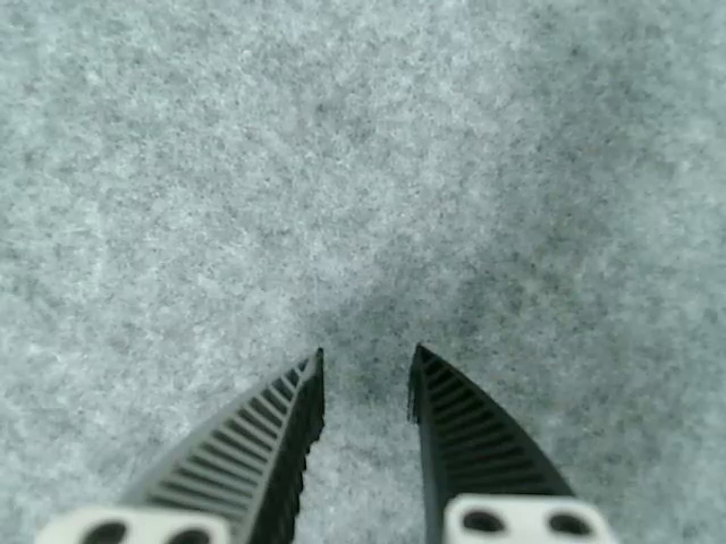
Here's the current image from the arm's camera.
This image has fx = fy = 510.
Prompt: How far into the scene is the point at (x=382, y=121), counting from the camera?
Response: Its depth is about 12.8 centimeters.

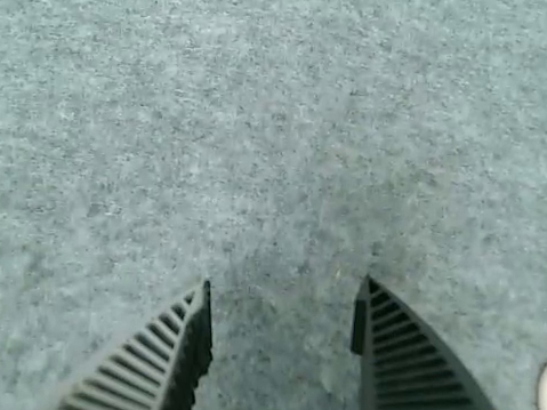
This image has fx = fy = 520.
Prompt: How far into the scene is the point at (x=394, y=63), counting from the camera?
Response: Its depth is about 21.1 centimeters.

